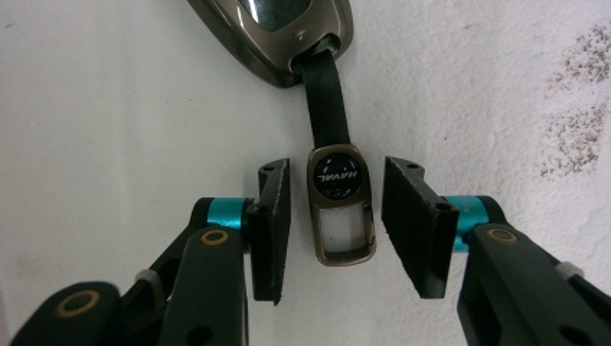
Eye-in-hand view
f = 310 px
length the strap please 1.1 inches
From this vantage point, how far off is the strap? 3.8 inches
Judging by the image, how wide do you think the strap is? 0.4 inches
